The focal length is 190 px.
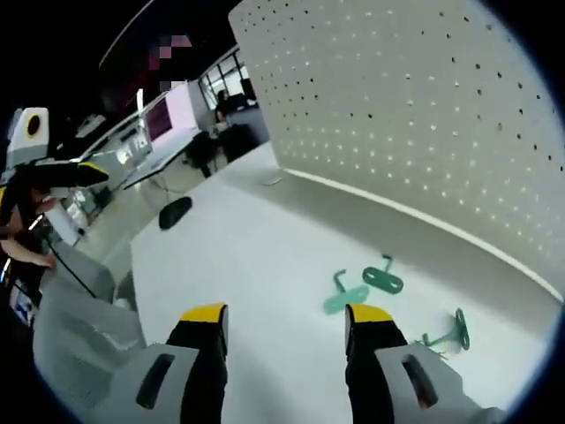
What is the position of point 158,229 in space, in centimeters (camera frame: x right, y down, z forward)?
(-30.5, 2.5, 37.3)

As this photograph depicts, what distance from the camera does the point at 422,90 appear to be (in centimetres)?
11.2

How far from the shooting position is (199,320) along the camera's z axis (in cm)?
8.0

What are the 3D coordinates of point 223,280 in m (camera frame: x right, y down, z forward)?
(-0.080, 0.079, 0.222)

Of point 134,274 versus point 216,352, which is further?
point 134,274

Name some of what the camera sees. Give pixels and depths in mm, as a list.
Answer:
- oval plate (383,279): 158 mm
- white desk (221,265): 242 mm

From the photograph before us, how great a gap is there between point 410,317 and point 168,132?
2.955 feet

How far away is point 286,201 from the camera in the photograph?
1.024ft

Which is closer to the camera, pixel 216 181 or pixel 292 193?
pixel 292 193

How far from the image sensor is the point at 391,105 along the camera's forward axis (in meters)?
0.151

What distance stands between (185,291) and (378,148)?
1.043 ft

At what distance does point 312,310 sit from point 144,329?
0.245 m

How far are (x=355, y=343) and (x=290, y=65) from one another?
30.4cm

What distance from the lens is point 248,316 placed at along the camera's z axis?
17.7 cm

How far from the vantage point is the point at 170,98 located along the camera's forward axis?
527 mm

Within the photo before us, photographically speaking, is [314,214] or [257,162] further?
[257,162]

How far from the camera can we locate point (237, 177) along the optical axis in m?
0.442

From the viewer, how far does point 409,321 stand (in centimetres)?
12.6
